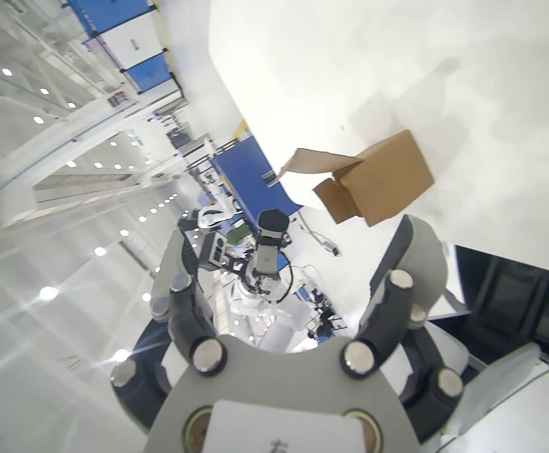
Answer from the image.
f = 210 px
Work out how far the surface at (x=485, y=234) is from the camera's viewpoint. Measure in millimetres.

About 249 mm.

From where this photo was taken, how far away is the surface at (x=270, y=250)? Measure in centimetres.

About 38 cm.

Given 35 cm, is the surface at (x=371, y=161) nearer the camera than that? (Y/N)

Y.

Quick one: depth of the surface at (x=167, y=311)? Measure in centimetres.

About 8 cm.

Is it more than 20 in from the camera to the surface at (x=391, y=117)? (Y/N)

N.

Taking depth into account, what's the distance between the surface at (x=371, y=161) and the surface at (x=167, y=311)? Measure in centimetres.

About 25 cm.

